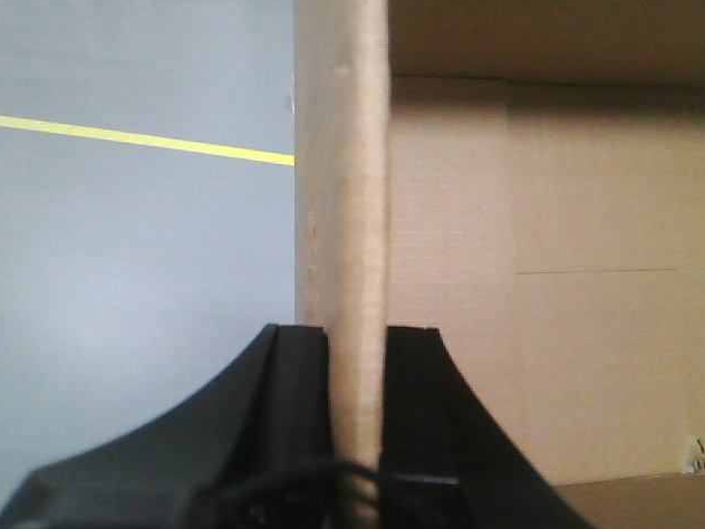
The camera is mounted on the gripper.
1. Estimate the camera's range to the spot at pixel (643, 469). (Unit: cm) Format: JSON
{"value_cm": 35.0}
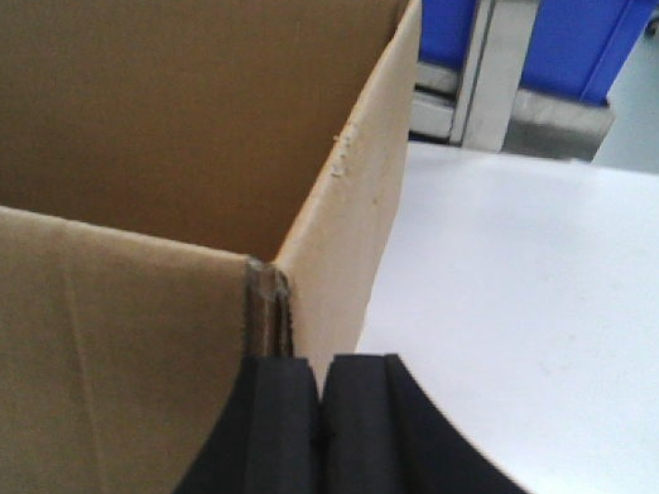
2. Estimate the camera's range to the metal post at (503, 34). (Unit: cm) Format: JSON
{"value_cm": 68.8}
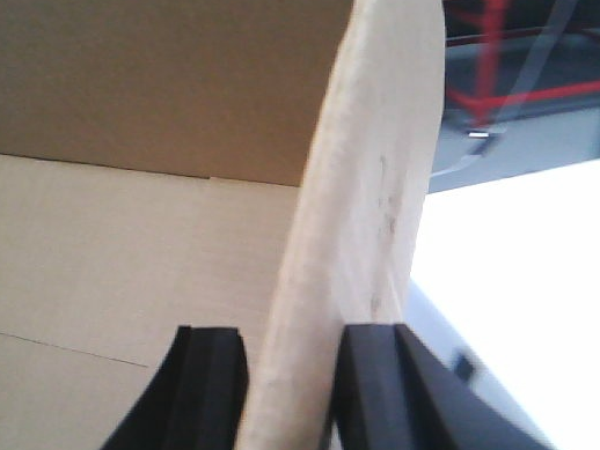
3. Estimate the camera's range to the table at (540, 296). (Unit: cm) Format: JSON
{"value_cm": 59.8}
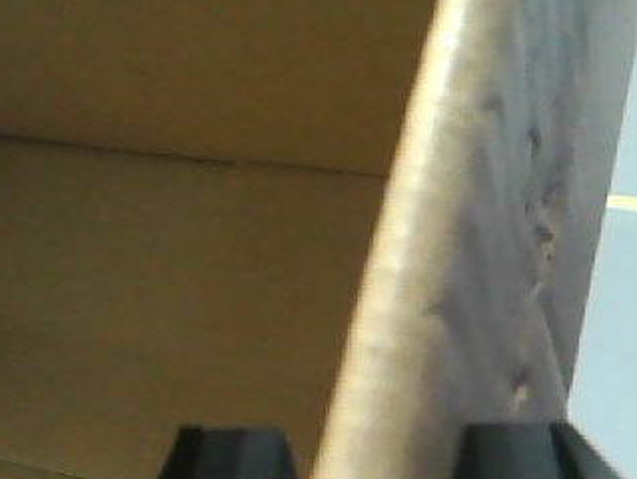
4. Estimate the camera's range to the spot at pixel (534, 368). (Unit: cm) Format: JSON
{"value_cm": 15.3}
